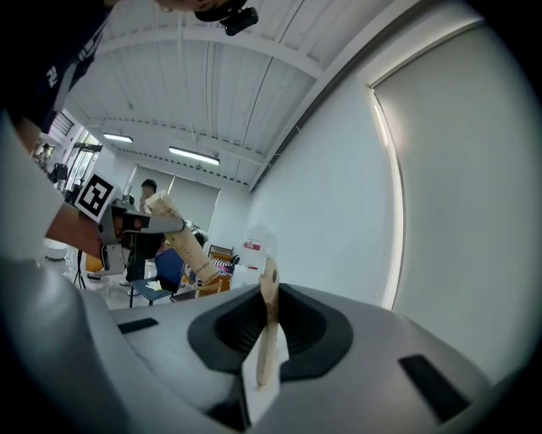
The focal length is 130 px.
- closer to camera: the spot at <176, 257> or the spot at <333, 261>?
(a) the spot at <333, 261>
(b) the spot at <176, 257>
- a
- closer to camera: the spot at <201, 267> or the spot at <165, 147>?
(a) the spot at <165, 147>
(b) the spot at <201, 267>
- b
- closer to camera: the spot at <240, 106> or the spot at <256, 172>?
(a) the spot at <240, 106>
(b) the spot at <256, 172>
- a
- What's the depth to the spot at <251, 231>?
(a) 1.39 m
(b) 0.69 m
- a
- Based on this photo, what's the distance between the spot at <240, 106> and the spot at <256, 172>?
(a) 2.79 m
(b) 3.92 m
(c) 5.51 m
(d) 1.98 m
- d
